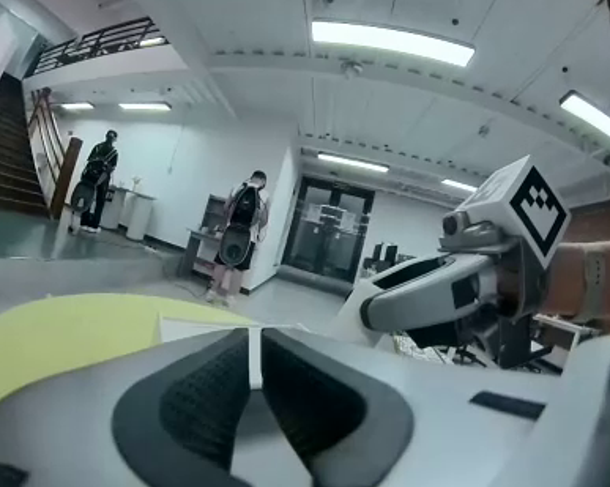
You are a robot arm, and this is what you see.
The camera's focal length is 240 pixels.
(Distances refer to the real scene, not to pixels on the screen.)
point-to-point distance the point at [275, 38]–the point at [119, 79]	2.6 metres.
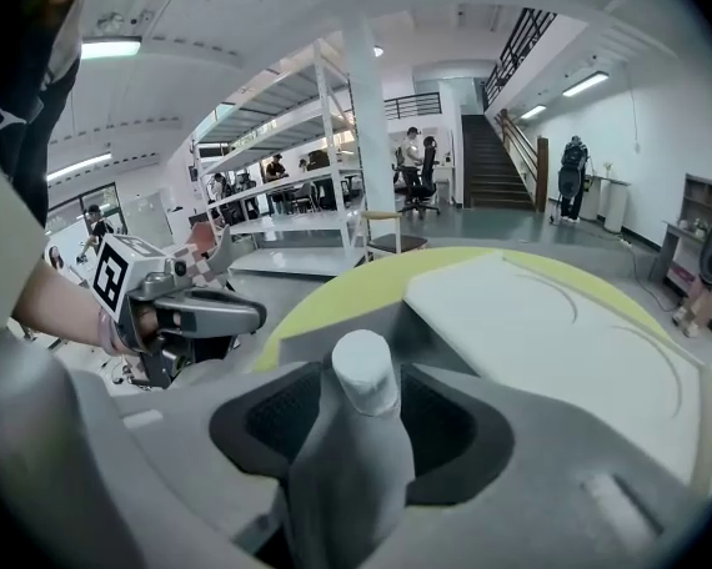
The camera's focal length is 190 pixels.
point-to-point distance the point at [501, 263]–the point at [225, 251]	1.4 metres.
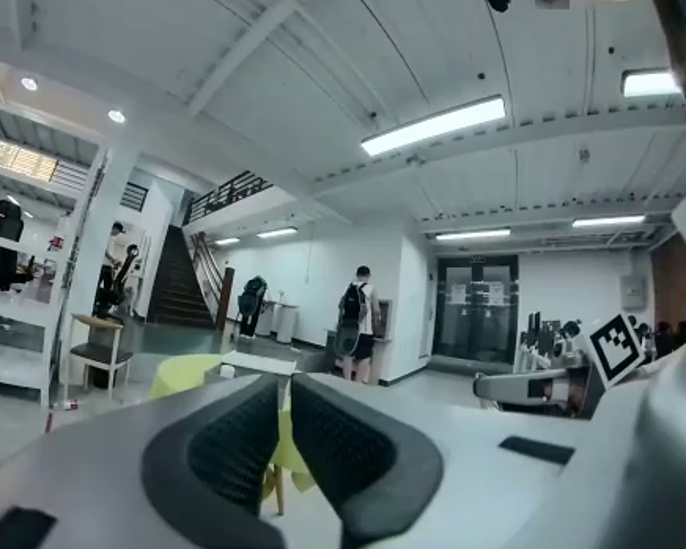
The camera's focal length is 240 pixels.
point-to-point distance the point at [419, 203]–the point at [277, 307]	3.3 metres.
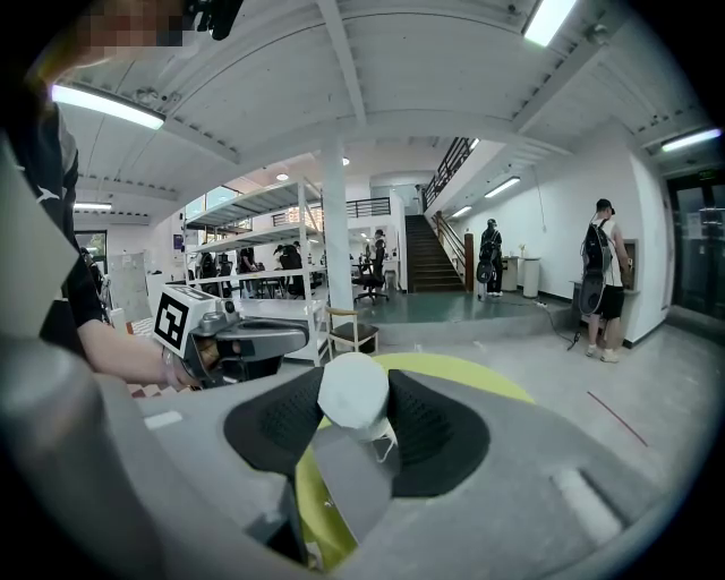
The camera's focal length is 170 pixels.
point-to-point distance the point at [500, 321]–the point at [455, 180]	3.3 metres.
